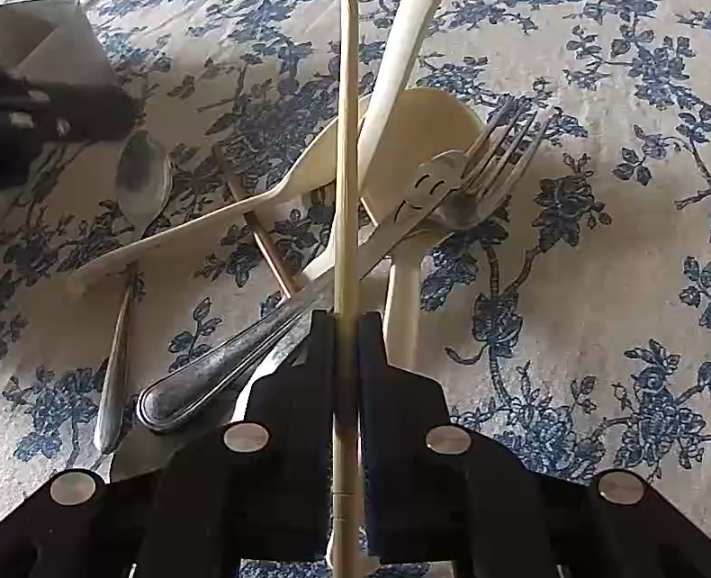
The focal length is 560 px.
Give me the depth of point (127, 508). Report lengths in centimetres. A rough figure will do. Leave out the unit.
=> 8
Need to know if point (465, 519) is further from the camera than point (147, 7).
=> no
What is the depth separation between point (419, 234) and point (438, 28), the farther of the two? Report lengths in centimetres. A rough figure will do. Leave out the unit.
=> 8
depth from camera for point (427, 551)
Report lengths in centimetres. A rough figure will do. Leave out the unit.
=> 7
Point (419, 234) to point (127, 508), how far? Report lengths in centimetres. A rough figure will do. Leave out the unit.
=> 14
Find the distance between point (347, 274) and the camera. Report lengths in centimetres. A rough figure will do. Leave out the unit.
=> 13
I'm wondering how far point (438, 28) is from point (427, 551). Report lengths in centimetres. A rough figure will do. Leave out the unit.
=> 27
